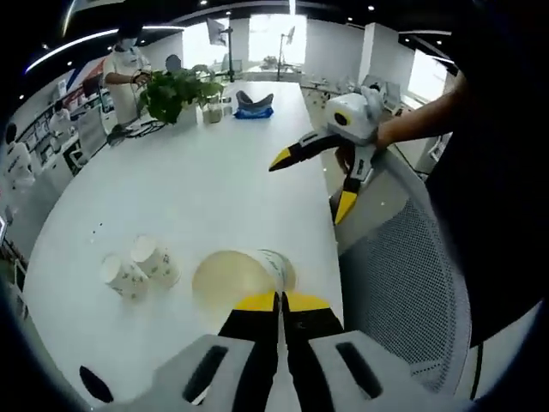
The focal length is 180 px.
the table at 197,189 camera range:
421 mm.
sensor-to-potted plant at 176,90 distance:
512 mm.
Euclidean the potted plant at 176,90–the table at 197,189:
452 mm.
